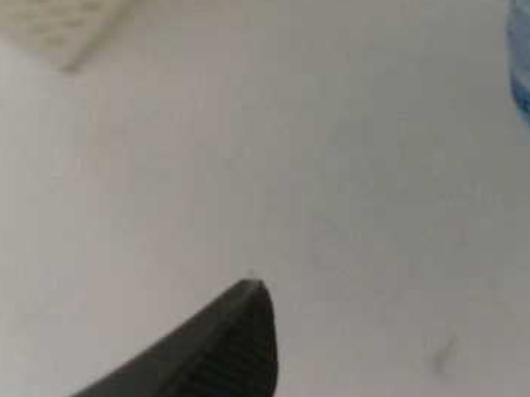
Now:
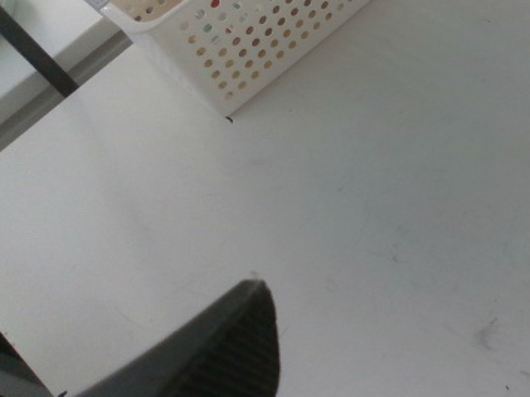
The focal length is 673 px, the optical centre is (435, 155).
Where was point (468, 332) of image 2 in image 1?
[417, 356]
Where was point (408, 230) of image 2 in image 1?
[326, 216]
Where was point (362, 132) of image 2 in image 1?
[253, 76]
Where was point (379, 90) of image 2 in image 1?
[272, 11]
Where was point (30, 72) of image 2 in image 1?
out of view
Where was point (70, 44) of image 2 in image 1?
out of view
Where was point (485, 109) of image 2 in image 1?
[420, 27]
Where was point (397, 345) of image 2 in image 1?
[324, 384]
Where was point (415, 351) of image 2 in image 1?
[349, 390]
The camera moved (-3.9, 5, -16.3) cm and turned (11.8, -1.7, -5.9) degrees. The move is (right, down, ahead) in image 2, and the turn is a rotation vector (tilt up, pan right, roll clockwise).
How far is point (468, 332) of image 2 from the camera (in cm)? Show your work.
Match in image 1: (417, 356)
Lens distortion: small
Without the rotation = (417, 356) rotated by (-11.8, 1.7, 5.9) degrees = (406, 517)
Parallax in y = 517 - 332 = 185 px
Pixels from centre = 517 - 155 = 362 px
Depth = (focal length * move down - pixels from centre * move ahead) / parallax = (673 * 5 - 362 * (-16.3)) / 185 = (3365 - (-5900.6)) / 185 = 9265.6 / 185 = 50.1 cm
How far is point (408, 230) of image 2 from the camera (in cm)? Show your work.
Match in image 1: (326, 216)
Lens distortion: small
Without the rotation = (326, 216) rotated by (-11.8, 1.7, 5.9) degrees = (329, 348)
Parallax in y = 348 - 230 = 118 px
Pixels from centre = 348 - 155 = 193 px
Depth = (focal length * move down - pixels from centre * move ahead) / parallax = (673 * 5 - 193 * (-16.3)) / 118 = (3365 - (-3145.9)) / 118 = 6510.9 / 118 = 55.2 cm
